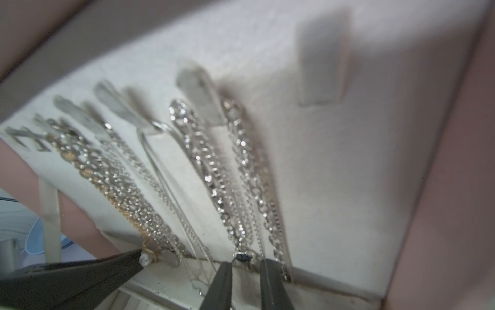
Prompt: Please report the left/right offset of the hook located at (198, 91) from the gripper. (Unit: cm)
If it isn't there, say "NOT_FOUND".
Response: left by 1.4 centimetres

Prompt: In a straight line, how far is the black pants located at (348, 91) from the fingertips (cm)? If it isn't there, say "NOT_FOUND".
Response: NOT_FOUND

